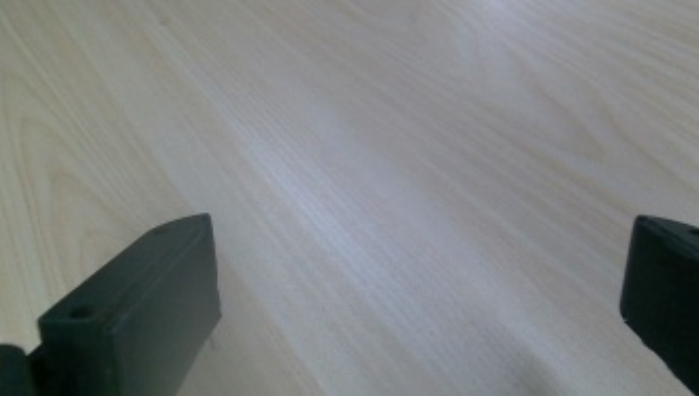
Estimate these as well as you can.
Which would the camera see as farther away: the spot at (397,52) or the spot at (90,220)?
The spot at (397,52)
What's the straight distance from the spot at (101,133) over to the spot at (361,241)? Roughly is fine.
129 millimeters
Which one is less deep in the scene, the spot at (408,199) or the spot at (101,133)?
The spot at (408,199)
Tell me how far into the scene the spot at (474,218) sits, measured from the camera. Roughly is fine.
162 millimeters
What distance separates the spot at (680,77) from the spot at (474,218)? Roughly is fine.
112 millimeters
